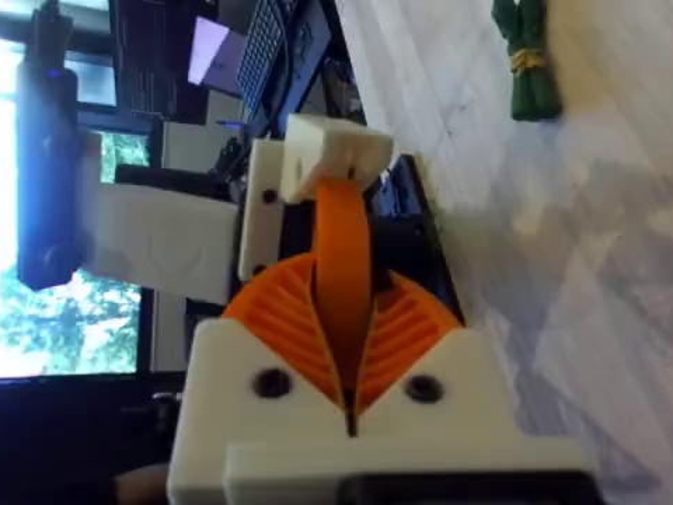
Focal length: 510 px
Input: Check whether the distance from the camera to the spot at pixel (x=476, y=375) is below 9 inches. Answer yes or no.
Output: yes
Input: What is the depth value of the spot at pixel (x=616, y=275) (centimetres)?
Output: about 28 centimetres
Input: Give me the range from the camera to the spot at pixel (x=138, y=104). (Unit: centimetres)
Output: about 221 centimetres
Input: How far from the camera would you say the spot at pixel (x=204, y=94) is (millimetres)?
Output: about 2271 millimetres
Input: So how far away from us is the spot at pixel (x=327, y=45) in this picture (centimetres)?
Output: about 82 centimetres
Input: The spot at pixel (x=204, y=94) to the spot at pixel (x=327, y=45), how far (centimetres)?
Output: about 161 centimetres
